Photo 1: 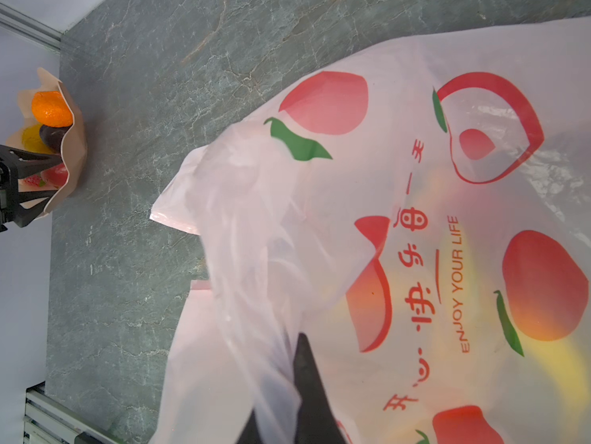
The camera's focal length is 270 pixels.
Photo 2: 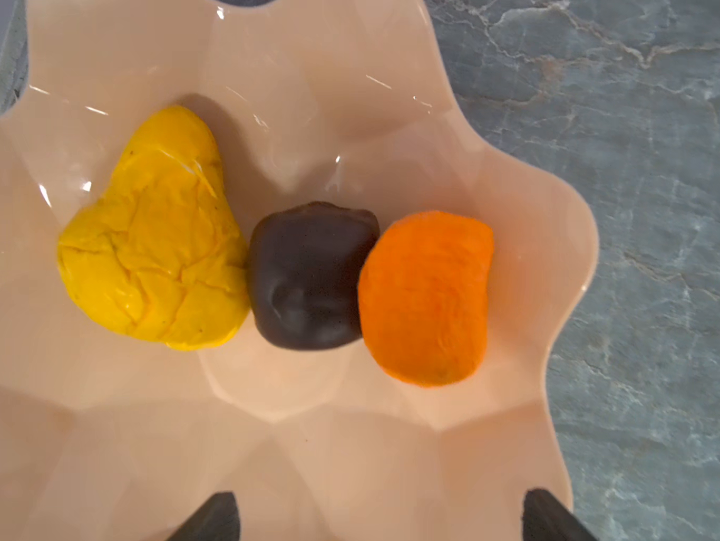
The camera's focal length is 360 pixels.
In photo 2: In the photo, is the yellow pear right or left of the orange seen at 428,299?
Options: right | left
left

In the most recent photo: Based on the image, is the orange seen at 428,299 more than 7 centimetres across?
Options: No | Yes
No

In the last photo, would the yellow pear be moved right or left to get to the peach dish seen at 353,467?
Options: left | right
right

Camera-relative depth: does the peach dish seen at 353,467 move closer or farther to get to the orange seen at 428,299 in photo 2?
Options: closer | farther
closer

